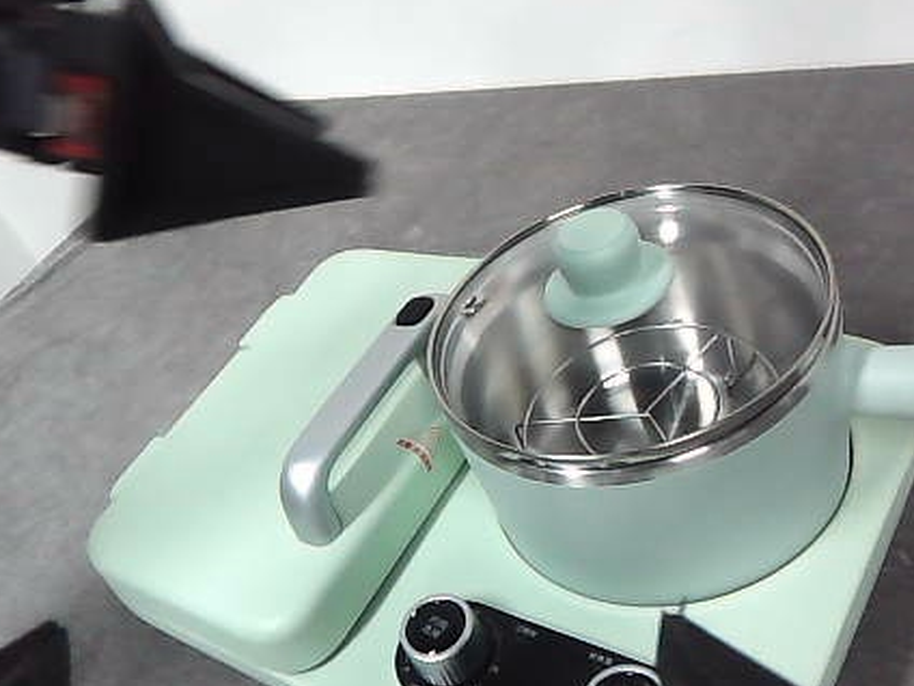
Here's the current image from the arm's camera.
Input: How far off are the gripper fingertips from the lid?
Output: 13.0 inches
